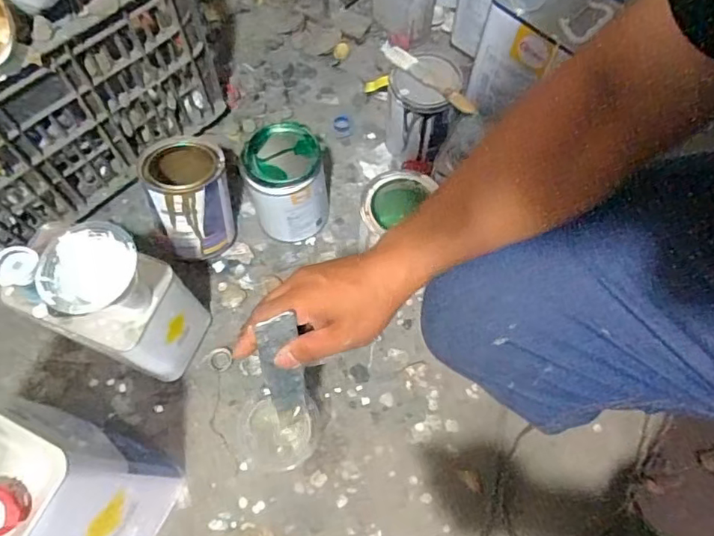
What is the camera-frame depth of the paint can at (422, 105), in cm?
82.4
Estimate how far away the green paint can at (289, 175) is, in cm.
76.9
